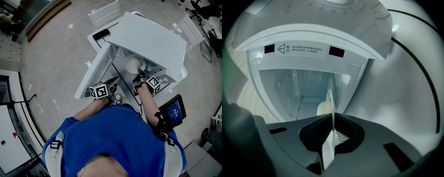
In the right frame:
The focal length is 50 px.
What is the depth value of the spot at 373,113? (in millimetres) 85 mm
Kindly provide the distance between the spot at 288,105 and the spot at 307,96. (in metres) 0.178 m
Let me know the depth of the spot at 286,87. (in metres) 0.204 m
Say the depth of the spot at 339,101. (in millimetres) 128 mm
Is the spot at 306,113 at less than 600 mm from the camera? yes
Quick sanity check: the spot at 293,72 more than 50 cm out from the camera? no
